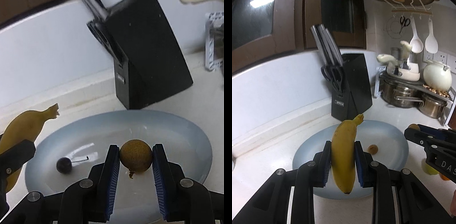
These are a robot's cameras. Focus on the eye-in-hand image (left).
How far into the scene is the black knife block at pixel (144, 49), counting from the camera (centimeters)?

About 30.9 cm.

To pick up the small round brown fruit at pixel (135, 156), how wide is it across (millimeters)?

Roughly 21 mm.

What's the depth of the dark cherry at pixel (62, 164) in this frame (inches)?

About 10.0 in.

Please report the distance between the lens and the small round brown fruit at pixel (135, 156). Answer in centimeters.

Around 10.8 cm.

